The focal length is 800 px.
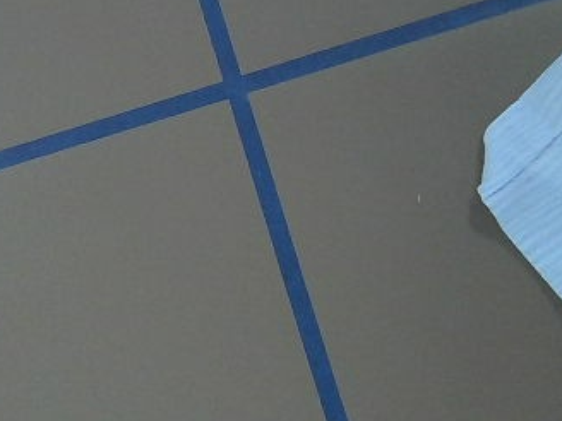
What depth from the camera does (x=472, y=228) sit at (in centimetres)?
40.9

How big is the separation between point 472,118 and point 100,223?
0.647ft

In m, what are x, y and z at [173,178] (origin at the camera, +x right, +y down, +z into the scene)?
(-0.056, -0.016, 0.411)

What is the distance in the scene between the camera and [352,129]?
16.33 inches

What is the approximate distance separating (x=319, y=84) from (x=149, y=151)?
9.5cm

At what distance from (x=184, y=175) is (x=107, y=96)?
0.197 feet

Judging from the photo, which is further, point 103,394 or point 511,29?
point 511,29

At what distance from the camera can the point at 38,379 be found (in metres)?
0.397

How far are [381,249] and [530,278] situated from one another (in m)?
0.073

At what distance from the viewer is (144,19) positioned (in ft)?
1.387

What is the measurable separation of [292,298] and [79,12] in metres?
0.191

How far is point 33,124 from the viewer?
16.33 inches

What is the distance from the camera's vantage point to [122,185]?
410 mm

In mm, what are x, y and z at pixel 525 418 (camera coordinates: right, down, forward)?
(116, 100, 396)

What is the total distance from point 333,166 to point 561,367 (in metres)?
0.146

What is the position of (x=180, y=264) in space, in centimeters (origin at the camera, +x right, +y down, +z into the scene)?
(-5.1, 2.8, 40.5)

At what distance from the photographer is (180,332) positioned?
400 millimetres

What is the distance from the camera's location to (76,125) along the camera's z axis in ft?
1.360

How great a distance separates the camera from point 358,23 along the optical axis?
0.422 meters
